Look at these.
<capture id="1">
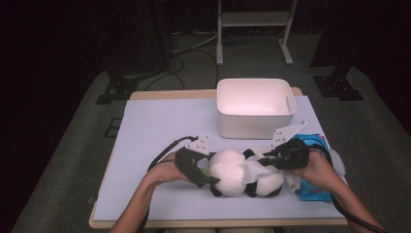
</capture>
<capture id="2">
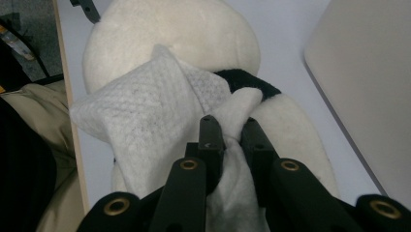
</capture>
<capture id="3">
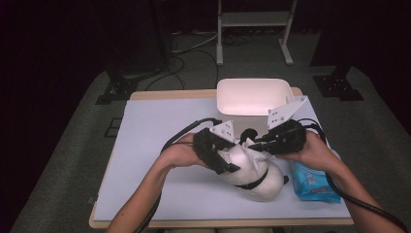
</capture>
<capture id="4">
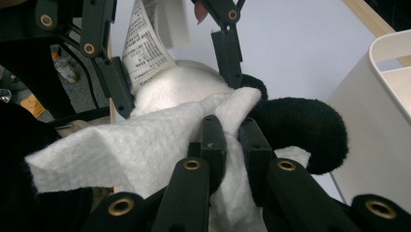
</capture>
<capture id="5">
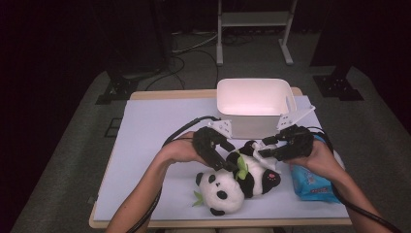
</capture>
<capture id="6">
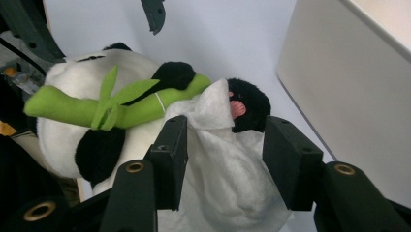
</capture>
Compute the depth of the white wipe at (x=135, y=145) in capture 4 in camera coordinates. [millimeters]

approximately 93 millimeters

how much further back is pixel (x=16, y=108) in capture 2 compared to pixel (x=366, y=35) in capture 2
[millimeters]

approximately 142 millimeters

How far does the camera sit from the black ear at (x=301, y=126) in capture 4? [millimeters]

approximately 95 millimeters

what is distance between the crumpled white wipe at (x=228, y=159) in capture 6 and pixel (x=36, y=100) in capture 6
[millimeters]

approximately 108 millimeters

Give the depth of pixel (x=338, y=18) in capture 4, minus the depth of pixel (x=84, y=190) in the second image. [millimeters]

230 millimeters

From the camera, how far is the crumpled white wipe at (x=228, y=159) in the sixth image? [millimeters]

approximately 95 millimeters

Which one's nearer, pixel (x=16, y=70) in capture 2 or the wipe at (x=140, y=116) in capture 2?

the wipe at (x=140, y=116) in capture 2

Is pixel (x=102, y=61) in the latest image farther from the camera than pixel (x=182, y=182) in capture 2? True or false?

true

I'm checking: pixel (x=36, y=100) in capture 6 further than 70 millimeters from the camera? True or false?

true

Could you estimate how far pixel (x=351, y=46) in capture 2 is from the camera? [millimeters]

approximately 195 millimeters

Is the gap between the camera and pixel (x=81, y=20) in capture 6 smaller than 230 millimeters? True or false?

false

